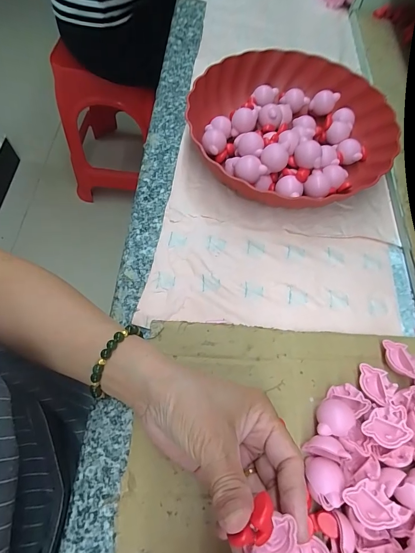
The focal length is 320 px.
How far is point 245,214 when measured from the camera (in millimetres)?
364

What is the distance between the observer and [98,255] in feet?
4.88

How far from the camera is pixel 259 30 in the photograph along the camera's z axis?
53.8 centimetres

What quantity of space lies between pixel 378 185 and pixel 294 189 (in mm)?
133

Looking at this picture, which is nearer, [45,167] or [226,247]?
[226,247]

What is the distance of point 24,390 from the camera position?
319 mm

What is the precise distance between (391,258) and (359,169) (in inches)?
4.79

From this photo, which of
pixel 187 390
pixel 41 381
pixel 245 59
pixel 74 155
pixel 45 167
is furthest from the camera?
pixel 45 167

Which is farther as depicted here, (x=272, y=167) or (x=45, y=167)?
(x=45, y=167)

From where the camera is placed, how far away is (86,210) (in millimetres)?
1357

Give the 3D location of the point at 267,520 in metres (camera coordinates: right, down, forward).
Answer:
(0.033, 0.131, 0.170)

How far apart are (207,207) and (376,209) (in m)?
0.20

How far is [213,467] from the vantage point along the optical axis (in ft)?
0.60

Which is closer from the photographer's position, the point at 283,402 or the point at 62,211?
the point at 283,402

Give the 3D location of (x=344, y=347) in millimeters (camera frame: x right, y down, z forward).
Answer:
(128, 67, 294)

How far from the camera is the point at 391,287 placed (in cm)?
33.2

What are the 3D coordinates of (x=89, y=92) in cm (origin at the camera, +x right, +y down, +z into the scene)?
(-34.7, -54.2, 93.0)

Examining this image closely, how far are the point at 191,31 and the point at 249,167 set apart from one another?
15.00 inches

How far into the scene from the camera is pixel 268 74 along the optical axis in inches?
17.81

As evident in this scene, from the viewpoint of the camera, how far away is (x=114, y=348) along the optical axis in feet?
0.78

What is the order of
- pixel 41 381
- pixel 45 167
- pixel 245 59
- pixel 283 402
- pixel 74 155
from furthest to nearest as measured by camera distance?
pixel 45 167 → pixel 74 155 → pixel 245 59 → pixel 41 381 → pixel 283 402

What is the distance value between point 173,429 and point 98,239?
135.1 centimetres

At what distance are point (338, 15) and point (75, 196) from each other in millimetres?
1092
